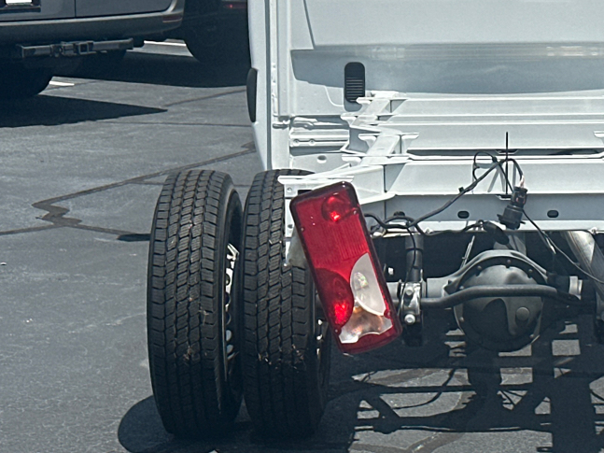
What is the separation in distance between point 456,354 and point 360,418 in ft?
2.78

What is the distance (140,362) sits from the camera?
6417 mm

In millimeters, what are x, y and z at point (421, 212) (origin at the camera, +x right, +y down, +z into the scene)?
(368, -42, 5348)

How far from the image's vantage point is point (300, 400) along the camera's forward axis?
5172mm

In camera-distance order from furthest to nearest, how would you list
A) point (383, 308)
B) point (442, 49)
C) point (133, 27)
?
point (133, 27), point (442, 49), point (383, 308)

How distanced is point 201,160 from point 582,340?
4920 millimetres

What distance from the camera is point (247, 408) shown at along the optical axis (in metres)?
5.23

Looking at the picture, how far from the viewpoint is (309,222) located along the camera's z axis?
4.68 m

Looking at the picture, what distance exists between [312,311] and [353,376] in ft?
3.79

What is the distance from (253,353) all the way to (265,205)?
1.42ft

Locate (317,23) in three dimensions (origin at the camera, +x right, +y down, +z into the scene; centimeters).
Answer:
(5, -69, 589)

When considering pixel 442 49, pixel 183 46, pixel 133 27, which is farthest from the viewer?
pixel 183 46

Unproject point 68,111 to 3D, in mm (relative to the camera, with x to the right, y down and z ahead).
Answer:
(-1845, -917, 13968)

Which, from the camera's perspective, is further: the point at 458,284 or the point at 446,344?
the point at 446,344

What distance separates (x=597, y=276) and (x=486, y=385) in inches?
36.7

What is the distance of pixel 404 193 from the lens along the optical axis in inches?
210

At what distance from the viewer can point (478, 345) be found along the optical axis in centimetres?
579

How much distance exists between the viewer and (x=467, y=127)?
5711 millimetres

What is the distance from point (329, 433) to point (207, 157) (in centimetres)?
584

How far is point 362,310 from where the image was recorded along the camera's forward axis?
4737mm

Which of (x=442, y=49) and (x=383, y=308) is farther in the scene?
(x=442, y=49)

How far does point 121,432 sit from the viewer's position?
220 inches
